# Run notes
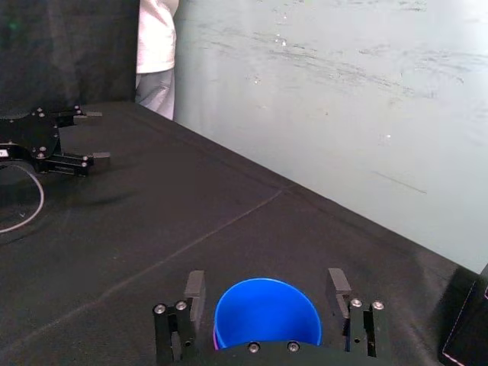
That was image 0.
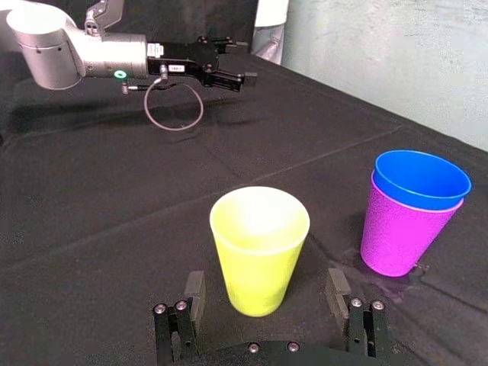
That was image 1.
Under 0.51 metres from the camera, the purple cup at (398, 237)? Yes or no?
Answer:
Yes.
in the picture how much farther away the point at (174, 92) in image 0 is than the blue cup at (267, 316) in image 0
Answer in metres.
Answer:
0.936
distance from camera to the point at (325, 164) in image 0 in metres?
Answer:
0.762
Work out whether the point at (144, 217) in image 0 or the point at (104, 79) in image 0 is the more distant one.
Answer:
point at (104, 79) in image 0
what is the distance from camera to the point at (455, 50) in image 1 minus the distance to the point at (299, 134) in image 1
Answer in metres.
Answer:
0.187
